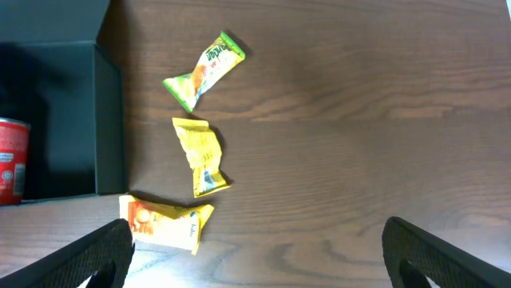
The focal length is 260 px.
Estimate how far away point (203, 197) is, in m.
0.367
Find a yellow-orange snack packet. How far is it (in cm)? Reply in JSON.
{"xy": [168, 225], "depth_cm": 32.4}
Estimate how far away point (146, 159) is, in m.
0.368
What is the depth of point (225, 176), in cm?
37.6
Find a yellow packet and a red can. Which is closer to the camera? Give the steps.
Yellow packet: pixel (197, 137), depth ≈ 35.0 cm
Red can: pixel (14, 129), depth ≈ 30.7 cm
Depths: 30.7 < 35.0
Closer to the camera: red can
